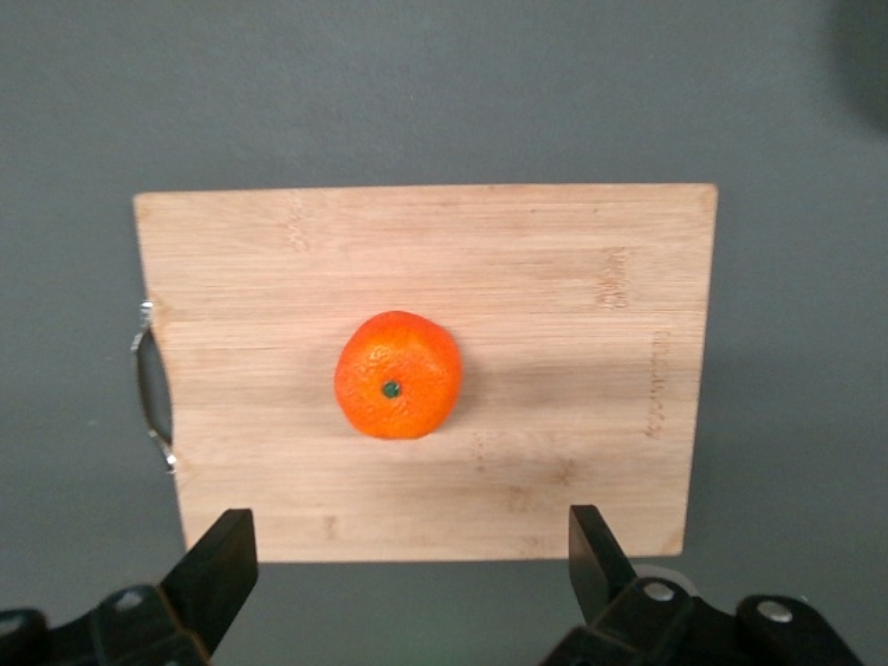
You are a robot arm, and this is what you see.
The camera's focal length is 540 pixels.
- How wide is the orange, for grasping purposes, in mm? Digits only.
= 66
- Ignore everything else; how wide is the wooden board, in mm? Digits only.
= 326
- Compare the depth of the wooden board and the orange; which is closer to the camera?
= orange
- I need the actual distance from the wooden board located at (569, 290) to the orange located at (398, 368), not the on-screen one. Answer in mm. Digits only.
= 113
